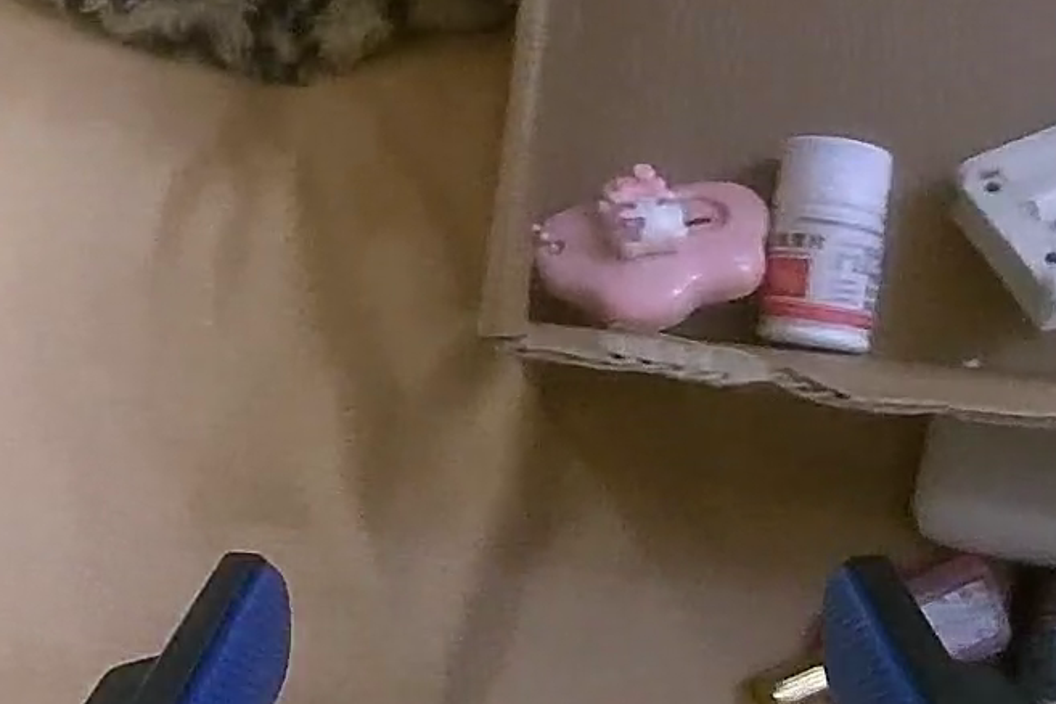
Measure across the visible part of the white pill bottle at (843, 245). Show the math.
Physical size: about 2.7 cm
Endpoints: (769, 236), (886, 251)
Apparent size = sqrt((886 - 769)^2 + (251 - 236)^2) = 118 px
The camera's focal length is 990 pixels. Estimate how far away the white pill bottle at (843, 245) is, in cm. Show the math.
Distance = focal length * physical size / apparent size = 990 * 2.7 / 118 = 22.7 cm
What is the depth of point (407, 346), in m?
0.218
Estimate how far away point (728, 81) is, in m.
0.234
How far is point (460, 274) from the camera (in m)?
0.226
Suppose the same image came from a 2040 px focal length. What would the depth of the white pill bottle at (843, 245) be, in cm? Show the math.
Distance = focal length * physical size / apparent size = 2040 * 2.7 / 118 = 46.7 cm
